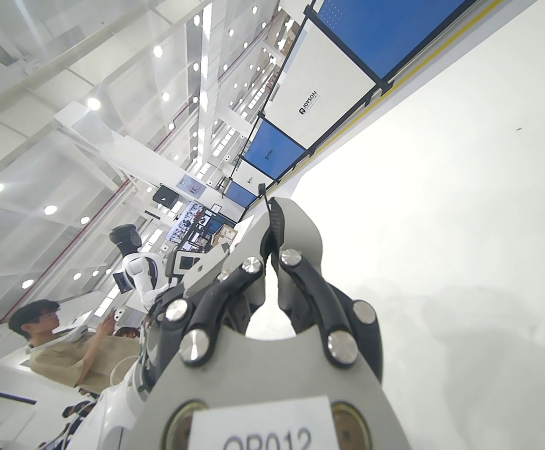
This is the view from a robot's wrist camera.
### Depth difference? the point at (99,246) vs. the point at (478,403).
around 4.87 m

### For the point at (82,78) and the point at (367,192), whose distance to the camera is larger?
the point at (82,78)

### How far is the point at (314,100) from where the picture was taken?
around 2.48 m

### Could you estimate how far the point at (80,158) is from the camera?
around 3.56 m

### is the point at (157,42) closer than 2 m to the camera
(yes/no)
no

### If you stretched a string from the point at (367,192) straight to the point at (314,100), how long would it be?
around 2.60 m

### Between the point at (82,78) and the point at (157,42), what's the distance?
around 1.42 m

